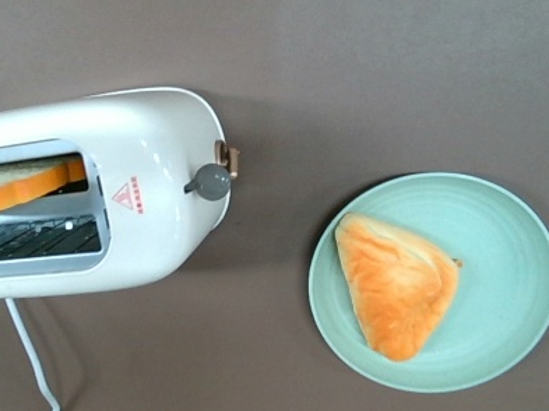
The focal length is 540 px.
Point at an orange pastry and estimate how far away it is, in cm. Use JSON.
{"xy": [400, 276], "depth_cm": 43.2}
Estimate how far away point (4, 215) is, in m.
0.373
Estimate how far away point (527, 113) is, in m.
0.420
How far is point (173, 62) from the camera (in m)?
0.470
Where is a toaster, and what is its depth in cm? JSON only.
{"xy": [123, 225], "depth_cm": 34.7}
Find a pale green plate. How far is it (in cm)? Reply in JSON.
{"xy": [502, 309], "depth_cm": 46.0}
